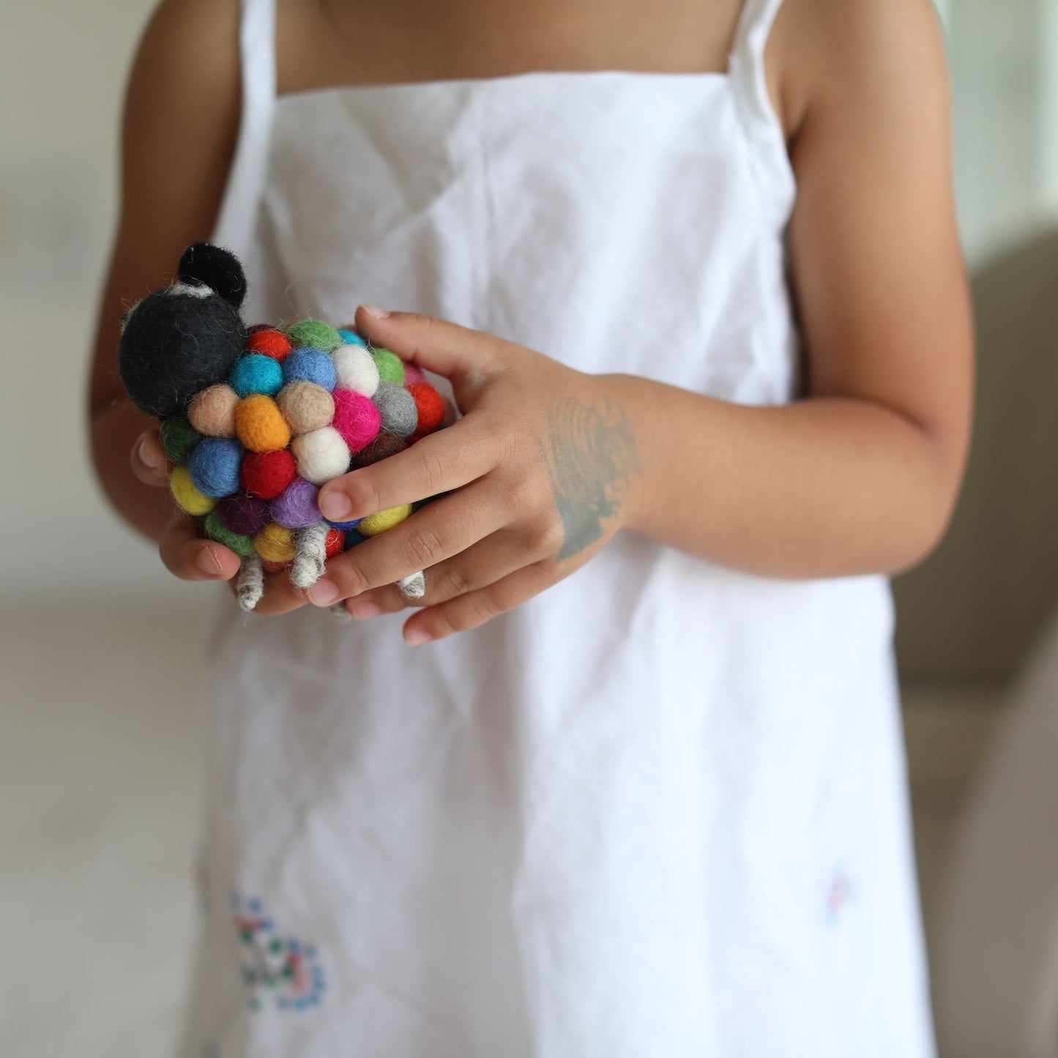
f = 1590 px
Give me the width of the colorful felt ball at x=356, y=419, please.
0.017 m
Does a 0.11 m opening suffice to grasp the felt ball sheep toy across its width?
a) Yes
b) No
a) Yes
Is the black felt ball head at x=183, y=333 the larger one, or is the felt ball sheep toy?
a) the black felt ball head
b) the felt ball sheep toy
b) the felt ball sheep toy
How much is the width of the black felt ball head at x=183, y=333?
a) 0.032 m
b) 0.066 m
a) 0.032 m
